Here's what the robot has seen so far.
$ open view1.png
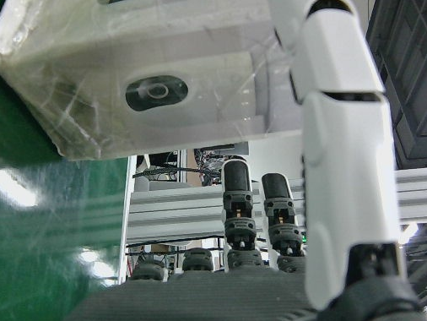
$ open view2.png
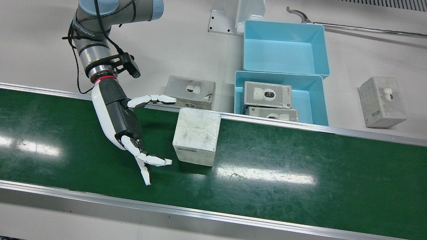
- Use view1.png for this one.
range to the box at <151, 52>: 179 mm.
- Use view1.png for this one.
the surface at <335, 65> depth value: 94 mm.
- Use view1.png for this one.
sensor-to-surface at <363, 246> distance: 84 mm.
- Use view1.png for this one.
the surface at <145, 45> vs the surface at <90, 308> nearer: The surface at <90, 308>.
